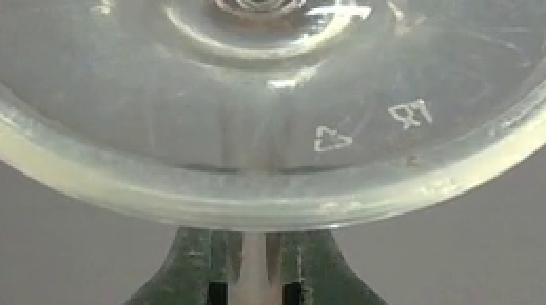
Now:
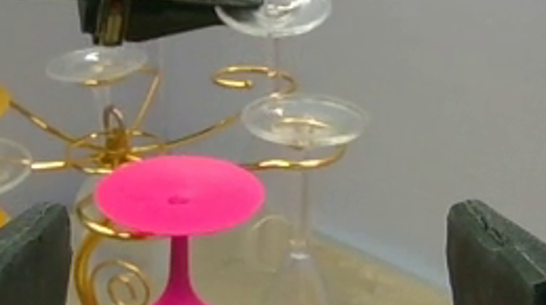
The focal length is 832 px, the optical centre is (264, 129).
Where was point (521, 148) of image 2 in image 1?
out of view
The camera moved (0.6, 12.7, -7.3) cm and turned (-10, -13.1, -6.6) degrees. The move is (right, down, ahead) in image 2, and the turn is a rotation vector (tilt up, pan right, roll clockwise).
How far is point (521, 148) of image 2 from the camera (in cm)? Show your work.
Same point in image 1: out of view, so can't triangulate
Estimated depth: about 81.0 cm
